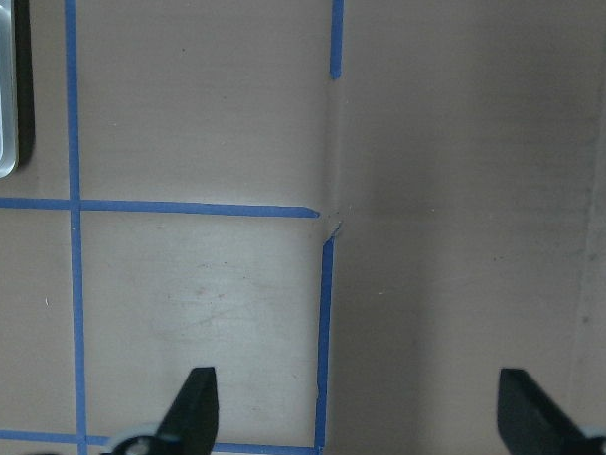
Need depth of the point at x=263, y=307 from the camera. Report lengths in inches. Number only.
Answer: 17.2
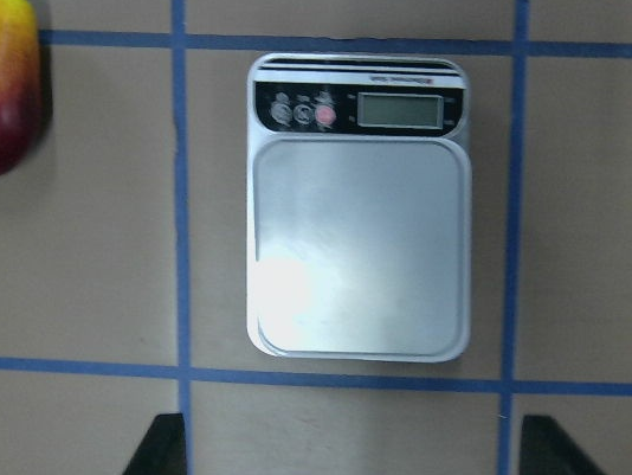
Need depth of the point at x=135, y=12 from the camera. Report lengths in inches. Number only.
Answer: 15.2
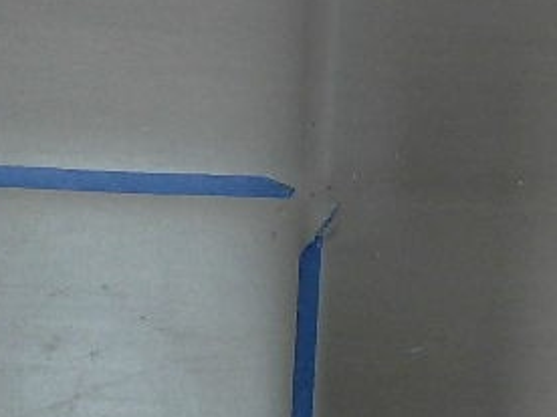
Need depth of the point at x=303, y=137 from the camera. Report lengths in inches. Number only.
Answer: 16.7
